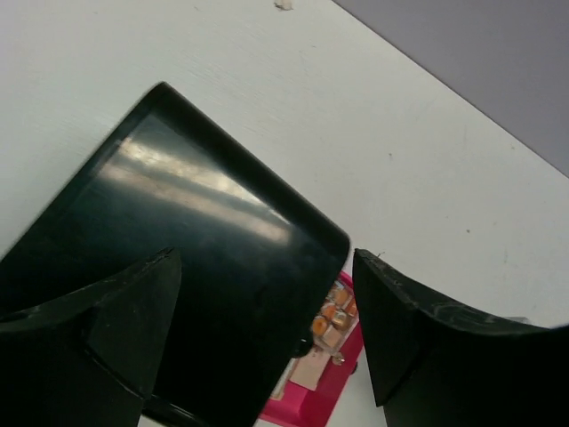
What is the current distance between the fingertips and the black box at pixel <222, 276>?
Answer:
About 94 millimeters.
